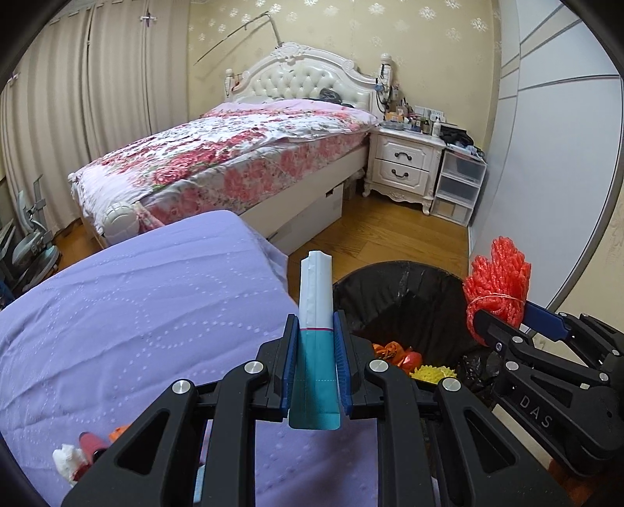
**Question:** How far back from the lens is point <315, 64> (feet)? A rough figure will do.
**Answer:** The camera is 5 ft from point <315, 64>.

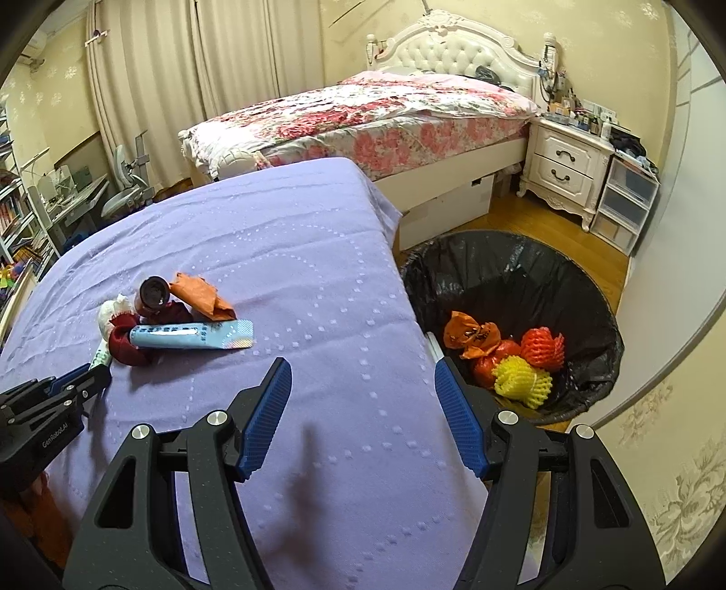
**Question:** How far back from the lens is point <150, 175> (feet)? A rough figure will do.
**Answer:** The camera is 6 ft from point <150, 175>.

